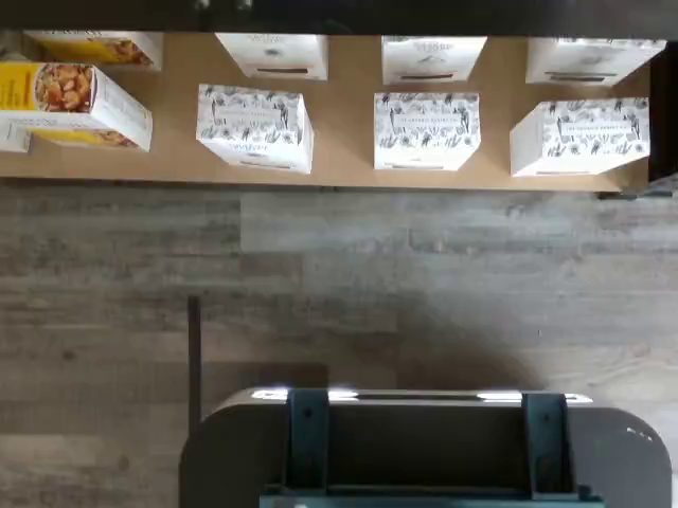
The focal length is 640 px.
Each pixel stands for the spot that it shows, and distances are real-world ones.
**Question:** How long would a straight line from point (x=612, y=77) to point (x=502, y=369) be? Tell me briefly.
**Answer:** About 0.449 metres, straight-line.

**Question:** At what distance from the camera does point (x=513, y=331) appear? Tell me briefly.
**Answer:** It's about 0.989 metres away.

**Question:** Estimate the distance from the camera to point (x=128, y=279). Tell me briefly.
**Answer:** 1.006 metres.

**Question:** Quick one: depth of point (x=502, y=369)? Tell me briefly.
**Answer:** Estimated at 0.989 metres.

